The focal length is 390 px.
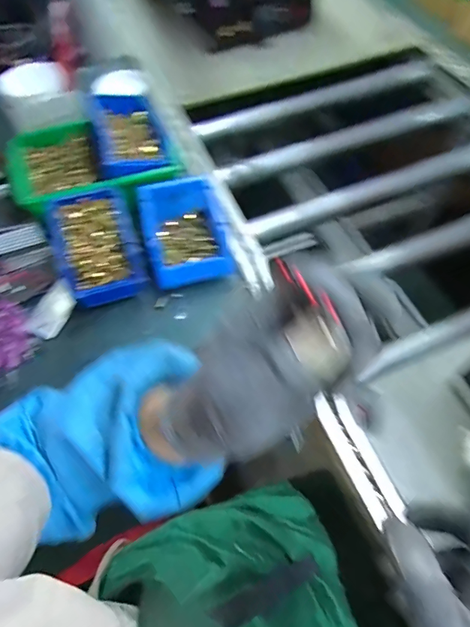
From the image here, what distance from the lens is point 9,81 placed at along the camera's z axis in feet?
2.28

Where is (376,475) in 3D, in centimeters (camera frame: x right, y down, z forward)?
(16.9, 19.3, 46.8)

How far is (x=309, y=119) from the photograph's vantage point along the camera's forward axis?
3.046 feet

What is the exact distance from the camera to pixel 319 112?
3.035 ft

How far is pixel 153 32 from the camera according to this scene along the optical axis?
121.0 centimetres

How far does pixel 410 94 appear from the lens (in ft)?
3.08

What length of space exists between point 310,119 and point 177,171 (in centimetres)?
47.1

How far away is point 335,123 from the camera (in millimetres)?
955

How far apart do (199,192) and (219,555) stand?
1.577 feet

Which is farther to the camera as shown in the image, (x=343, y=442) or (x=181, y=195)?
(x=181, y=195)

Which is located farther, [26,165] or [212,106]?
[212,106]

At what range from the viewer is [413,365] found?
542 millimetres

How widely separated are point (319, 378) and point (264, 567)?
1.274 feet

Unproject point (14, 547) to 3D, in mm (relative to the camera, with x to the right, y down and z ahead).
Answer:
(-139, 147, 247)

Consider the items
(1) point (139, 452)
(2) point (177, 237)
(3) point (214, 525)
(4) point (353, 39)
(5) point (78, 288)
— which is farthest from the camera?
(4) point (353, 39)

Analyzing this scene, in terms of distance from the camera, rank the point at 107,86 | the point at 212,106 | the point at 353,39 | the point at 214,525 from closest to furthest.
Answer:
the point at 214,525, the point at 107,86, the point at 212,106, the point at 353,39

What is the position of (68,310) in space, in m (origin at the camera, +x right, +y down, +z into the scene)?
(-0.231, -0.004, 0.542)

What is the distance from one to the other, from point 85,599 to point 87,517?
0.09 m

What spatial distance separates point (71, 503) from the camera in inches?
11.68

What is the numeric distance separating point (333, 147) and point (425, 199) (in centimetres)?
32.7

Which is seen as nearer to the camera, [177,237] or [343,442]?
[343,442]

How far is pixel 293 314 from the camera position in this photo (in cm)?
18.3

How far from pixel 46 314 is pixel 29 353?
0.188 ft
